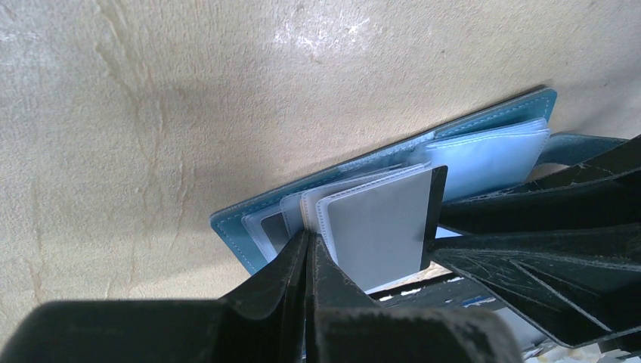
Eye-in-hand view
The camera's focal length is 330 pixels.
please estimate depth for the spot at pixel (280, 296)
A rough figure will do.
76 millimetres
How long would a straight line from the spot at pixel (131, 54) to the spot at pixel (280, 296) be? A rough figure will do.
72 millimetres
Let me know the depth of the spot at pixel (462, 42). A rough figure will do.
113 millimetres
